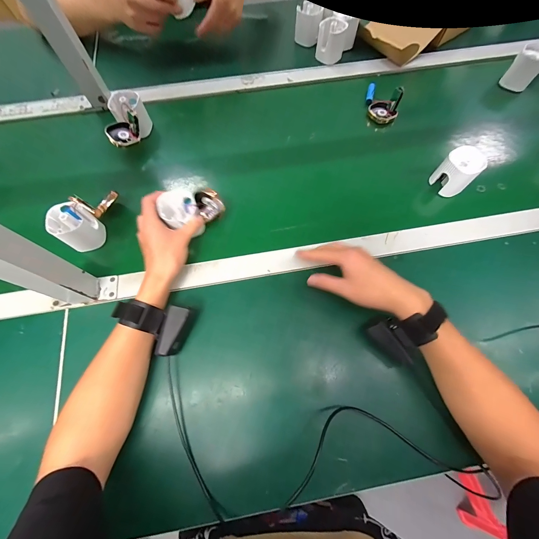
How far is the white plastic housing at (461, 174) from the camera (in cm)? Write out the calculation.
Endpoints: (438, 194), (482, 151)
Real span ≈ 10.9 cm
Apparent span = sqrt((482 - 438)^2 + (194 - 151)^2) = 62 px
Focal length ≈ 260 px
Depth = focal length * real span / apparent span = 260 * 10.9 / 62 = 45.7 cm
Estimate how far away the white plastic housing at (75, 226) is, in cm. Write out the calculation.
Endpoints: (49, 208), (104, 244)
Real span ≈ 10.6 cm
Apparent span = sqrt((104 - 49)^2 + (244 - 208)^2) = 66 px
Depth = focal length * real span / apparent span = 260 * 10.6 / 66 = 41.8 cm
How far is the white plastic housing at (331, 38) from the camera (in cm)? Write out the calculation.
Endpoints: (335, 16), (326, 65)
Real span ≈ 11.1 cm
Apparent span = sqrt((335 - 326)^2 + (65 - 16)^2) = 50 px
Depth = focal length * real span / apparent span = 260 * 11.1 / 50 = 57.7 cm
